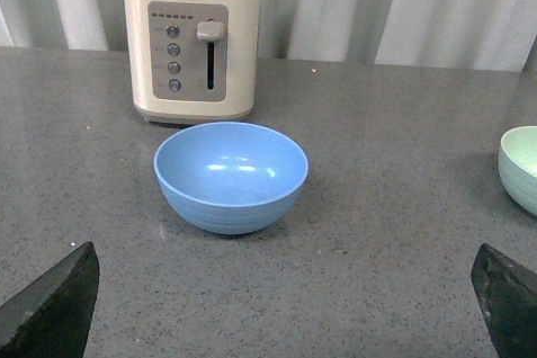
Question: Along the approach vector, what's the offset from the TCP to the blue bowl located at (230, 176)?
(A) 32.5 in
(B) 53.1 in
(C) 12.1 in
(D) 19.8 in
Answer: C

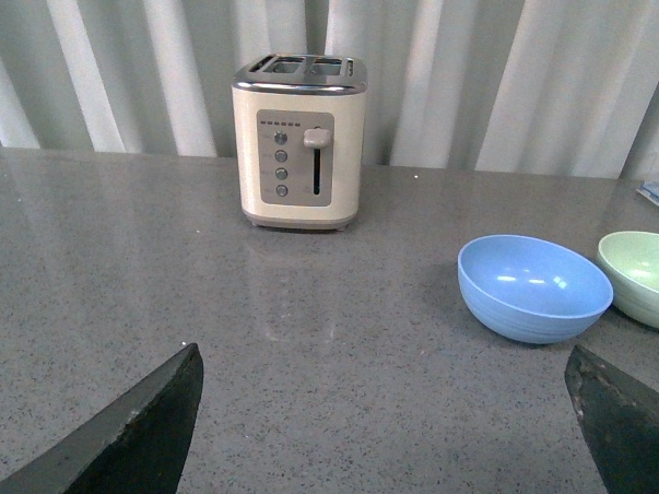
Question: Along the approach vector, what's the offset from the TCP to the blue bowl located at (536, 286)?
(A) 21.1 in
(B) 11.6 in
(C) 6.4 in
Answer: B

